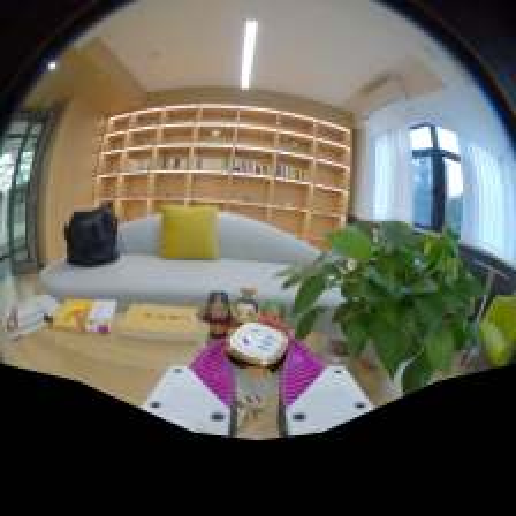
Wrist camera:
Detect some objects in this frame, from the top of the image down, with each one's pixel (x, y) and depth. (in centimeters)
- wooden bookshelf: [289, 171], 269.5 cm
- white curtain: [392, 183], 220.1 cm
- yellow pillow: [190, 233], 124.1 cm
- light gray sofa: [252, 252], 140.4 cm
- small cartoon figurine: [245, 309], 42.0 cm
- small cartoon figurine: [217, 312], 42.1 cm
- small cartoon figurine: [272, 314], 41.8 cm
- yellow book: [148, 321], 43.2 cm

